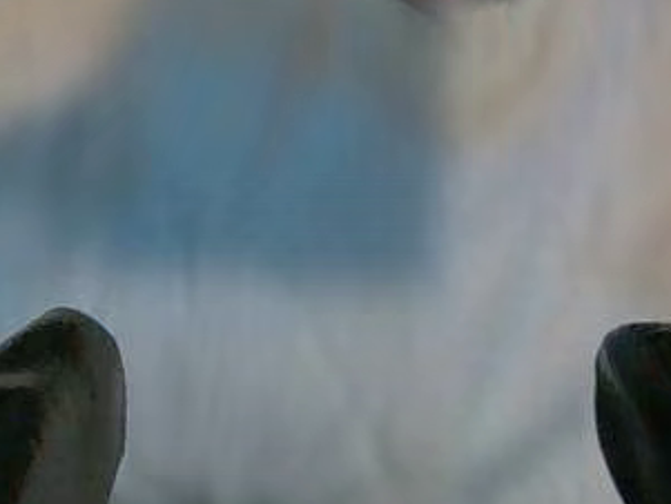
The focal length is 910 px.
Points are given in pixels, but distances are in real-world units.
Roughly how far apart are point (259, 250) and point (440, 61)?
0.483ft

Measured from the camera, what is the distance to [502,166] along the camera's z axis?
37.0cm

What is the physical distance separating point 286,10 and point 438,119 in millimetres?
94

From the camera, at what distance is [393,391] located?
0.993ft

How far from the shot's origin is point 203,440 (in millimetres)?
293

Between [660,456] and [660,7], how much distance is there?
453 millimetres

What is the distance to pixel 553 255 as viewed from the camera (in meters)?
0.344

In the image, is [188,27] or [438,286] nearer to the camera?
[438,286]

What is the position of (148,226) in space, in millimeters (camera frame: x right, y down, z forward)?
(-66, -9, 317)

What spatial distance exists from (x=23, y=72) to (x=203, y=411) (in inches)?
6.12

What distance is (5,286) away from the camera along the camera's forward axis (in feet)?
0.967

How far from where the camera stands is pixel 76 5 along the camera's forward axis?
1.264 ft

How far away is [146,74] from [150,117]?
2.5 cm

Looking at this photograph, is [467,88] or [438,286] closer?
[438,286]

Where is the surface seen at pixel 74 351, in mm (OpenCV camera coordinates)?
(-27, 10, 91)

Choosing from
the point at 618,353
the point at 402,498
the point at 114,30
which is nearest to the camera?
the point at 618,353

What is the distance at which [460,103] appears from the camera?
39.4 centimetres

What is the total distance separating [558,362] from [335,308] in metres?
0.080

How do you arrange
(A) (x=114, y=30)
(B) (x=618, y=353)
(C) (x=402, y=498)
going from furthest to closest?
(A) (x=114, y=30) → (C) (x=402, y=498) → (B) (x=618, y=353)

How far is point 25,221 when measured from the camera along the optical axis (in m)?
0.307

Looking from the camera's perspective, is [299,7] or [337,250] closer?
[337,250]

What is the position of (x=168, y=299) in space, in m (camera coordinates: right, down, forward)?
(-0.056, 0.016, 0.303)

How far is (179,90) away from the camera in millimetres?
362
